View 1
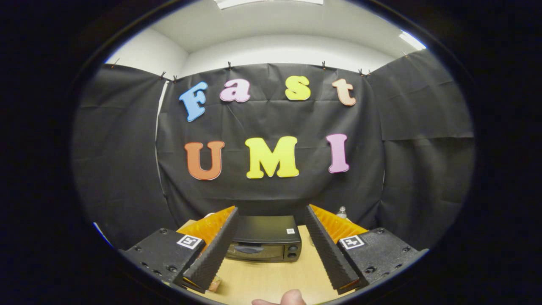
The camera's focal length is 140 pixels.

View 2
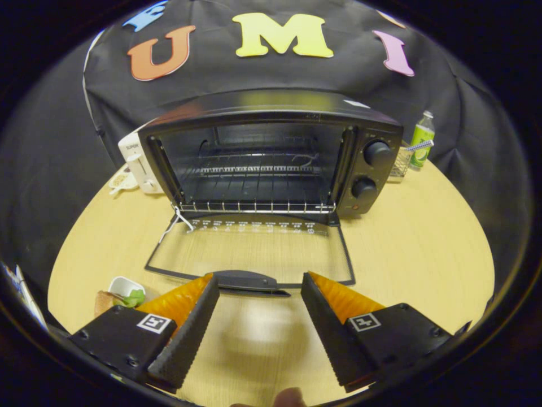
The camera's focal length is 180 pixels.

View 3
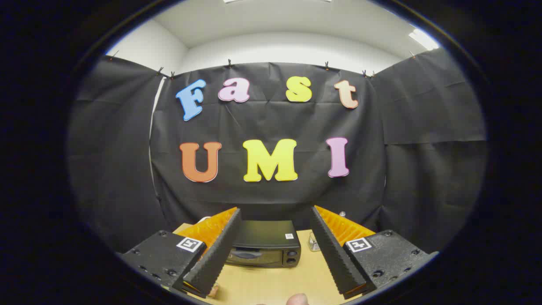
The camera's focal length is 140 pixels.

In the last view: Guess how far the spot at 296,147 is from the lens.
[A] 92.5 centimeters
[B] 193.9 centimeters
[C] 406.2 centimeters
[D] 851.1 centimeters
[A]
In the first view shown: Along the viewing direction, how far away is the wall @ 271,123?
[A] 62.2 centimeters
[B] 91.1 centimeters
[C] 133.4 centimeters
[B]
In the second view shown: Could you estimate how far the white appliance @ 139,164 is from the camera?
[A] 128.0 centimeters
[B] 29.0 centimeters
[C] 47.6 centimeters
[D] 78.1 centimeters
[B]
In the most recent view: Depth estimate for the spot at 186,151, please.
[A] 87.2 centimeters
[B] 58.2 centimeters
[A]
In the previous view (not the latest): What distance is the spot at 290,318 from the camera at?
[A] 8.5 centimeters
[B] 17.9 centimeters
[B]
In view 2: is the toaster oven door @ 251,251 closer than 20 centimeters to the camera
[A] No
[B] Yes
[A]
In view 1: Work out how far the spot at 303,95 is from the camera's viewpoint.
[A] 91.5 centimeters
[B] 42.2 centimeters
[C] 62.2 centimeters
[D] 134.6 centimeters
[A]
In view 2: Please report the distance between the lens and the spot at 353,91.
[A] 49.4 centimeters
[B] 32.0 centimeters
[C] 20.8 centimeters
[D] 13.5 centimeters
[A]
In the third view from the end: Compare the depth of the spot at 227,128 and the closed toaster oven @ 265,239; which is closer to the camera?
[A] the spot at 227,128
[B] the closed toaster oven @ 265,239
[B]
